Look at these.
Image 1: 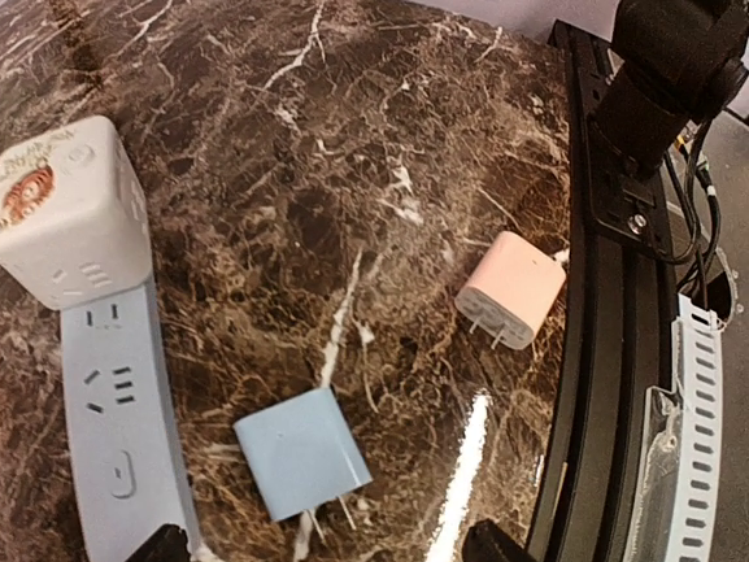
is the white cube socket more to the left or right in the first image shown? left
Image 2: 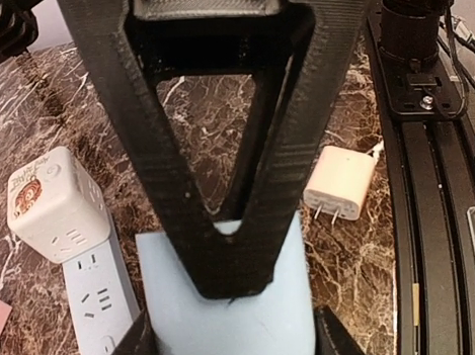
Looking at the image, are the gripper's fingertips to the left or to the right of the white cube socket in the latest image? right
